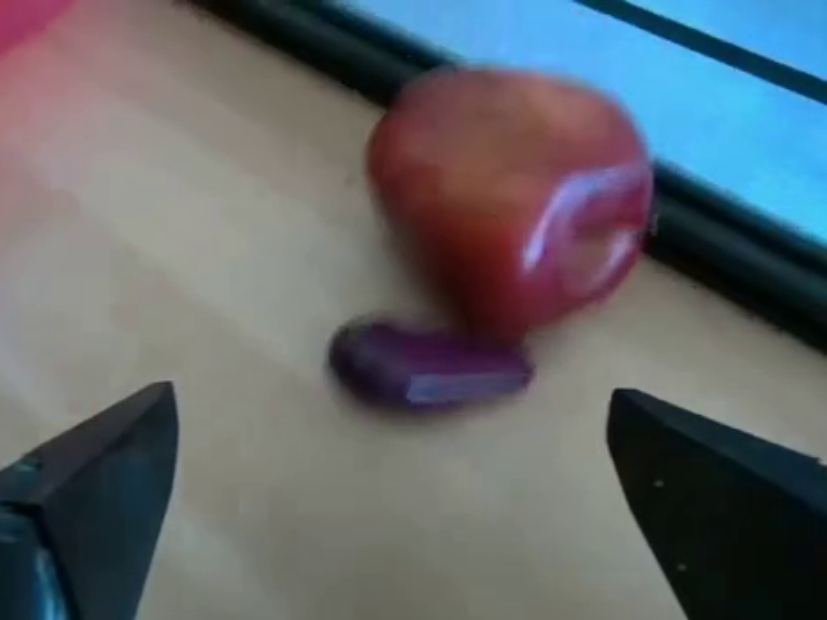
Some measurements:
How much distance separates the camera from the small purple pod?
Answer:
around 15.6 centimetres
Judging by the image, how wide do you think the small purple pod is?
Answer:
around 2.4 centimetres
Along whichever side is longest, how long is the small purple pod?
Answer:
around 5.6 centimetres
